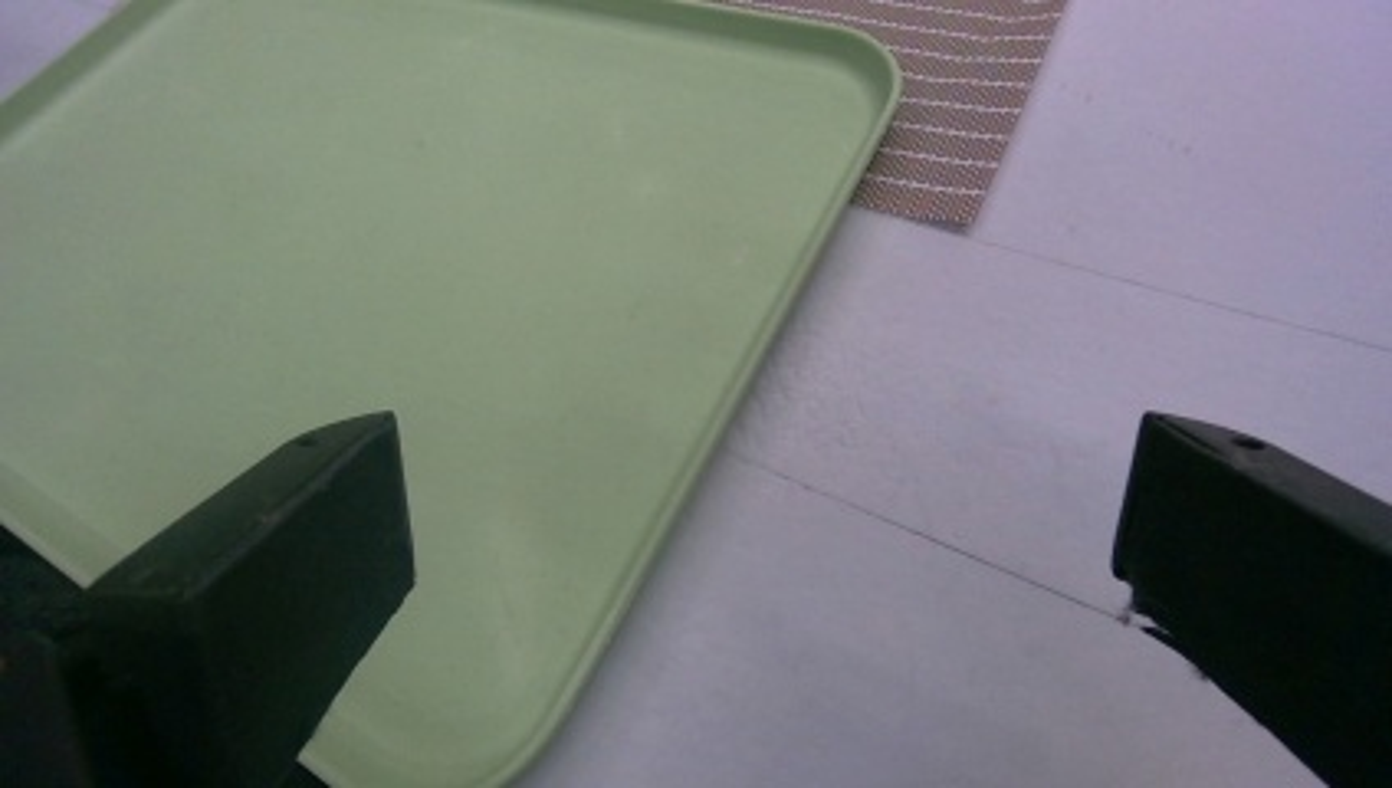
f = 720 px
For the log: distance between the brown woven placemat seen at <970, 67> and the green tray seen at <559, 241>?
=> 15.5 cm
